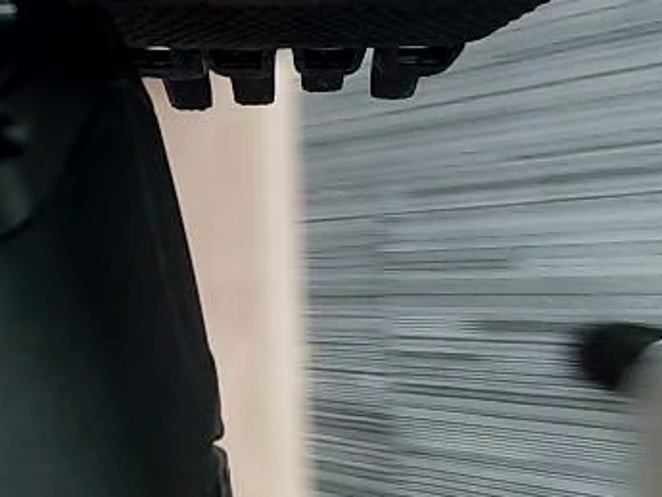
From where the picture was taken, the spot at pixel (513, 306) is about 58.0 cm away.
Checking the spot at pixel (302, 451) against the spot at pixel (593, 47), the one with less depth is the spot at pixel (593, 47).
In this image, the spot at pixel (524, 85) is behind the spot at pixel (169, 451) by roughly 50.7 cm.
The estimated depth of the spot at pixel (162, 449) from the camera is 6.8 cm.
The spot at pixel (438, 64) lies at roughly 12.1 cm from the camera.
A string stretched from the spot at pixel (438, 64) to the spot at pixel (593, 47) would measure 50.8 cm.
